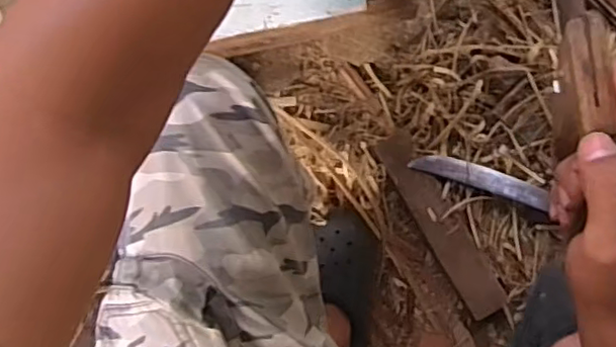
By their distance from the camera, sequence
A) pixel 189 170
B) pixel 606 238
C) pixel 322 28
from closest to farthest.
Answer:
pixel 606 238 → pixel 189 170 → pixel 322 28

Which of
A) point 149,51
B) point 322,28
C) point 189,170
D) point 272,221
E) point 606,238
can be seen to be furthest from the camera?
point 322,28

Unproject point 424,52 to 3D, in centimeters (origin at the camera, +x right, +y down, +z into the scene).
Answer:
(17.2, -18.0, 91.9)

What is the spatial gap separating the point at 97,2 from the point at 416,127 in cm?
70.7

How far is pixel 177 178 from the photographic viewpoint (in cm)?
43.8

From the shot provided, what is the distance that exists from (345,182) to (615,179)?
58.2cm

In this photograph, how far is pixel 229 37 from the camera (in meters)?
0.823

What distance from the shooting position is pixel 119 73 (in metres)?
0.241

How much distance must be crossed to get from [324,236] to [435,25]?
1.159ft

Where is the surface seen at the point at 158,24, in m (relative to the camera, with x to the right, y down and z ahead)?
(-0.059, -0.058, 0.250)

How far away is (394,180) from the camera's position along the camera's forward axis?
0.883 m

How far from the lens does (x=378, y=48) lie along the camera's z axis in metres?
0.922

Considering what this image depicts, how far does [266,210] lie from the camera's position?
472 millimetres

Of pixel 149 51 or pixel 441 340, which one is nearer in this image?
pixel 149 51

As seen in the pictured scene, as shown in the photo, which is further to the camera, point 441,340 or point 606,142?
point 441,340

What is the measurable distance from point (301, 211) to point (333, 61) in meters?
0.464

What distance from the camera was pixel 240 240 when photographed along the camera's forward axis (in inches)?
17.75

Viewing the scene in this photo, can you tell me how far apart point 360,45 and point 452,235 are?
12.14 inches

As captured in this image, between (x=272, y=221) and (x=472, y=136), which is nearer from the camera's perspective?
(x=272, y=221)

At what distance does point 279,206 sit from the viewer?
0.488 meters

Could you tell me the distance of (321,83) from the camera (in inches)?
37.05

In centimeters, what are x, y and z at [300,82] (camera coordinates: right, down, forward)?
(-1.0, -13.6, 93.9)

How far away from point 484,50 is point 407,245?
0.297 meters
